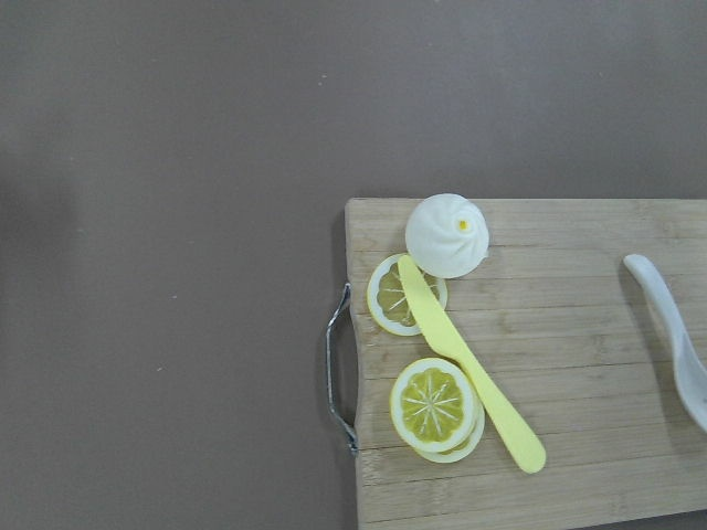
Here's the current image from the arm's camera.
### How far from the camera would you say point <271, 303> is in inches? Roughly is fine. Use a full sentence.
From where the picture was taken, point <271, 303> is about 14 in away.

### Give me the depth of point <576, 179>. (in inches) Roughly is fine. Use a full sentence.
Point <576, 179> lies at roughly 17 in from the camera.

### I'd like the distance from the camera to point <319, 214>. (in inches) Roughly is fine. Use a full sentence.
Looking through the camera, point <319, 214> is about 15 in away.

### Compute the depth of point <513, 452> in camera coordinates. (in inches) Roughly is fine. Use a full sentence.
The estimated depth of point <513, 452> from the camera is 14 in.

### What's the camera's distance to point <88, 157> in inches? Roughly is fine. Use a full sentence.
Measured from the camera, point <88, 157> is 14 in away.

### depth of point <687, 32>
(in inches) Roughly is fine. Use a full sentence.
The camera is separated from point <687, 32> by 19 in.

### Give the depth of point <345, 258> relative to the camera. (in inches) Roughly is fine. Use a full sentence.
In camera coordinates, point <345, 258> has a depth of 15 in.

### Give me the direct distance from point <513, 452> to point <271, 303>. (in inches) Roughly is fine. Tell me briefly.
Straight-line distance, point <513, 452> to point <271, 303>: 8 in.

